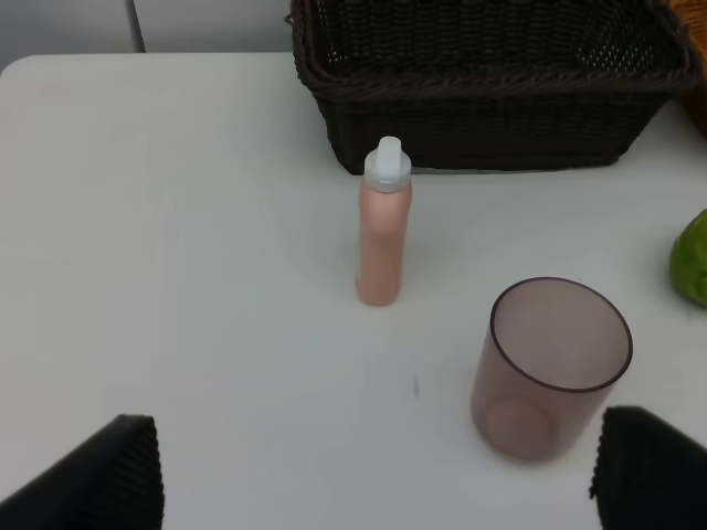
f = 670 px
1. If the wrist camera were rolled a full turn about its viewing axis before the shot, which side of the mauve cup near (558,348) would the pink bottle near (387,188) appear on, right or left?
[a] right
[b] left
b
2. Sorting the mauve cup near (558,348) and the pink bottle near (387,188) by pixel x in ascending order, which comes first, the pink bottle near (387,188) or the mauve cup near (558,348)?
[a] the pink bottle
[b] the mauve cup
a
3. Where should a highlight box go to cover the dark brown basket near (482,83), left or right?
[a] right
[b] left
a
4. Would the dark brown basket near (482,83) appear on the right or left if this photo were shown unmirrored?
[a] right
[b] left
a
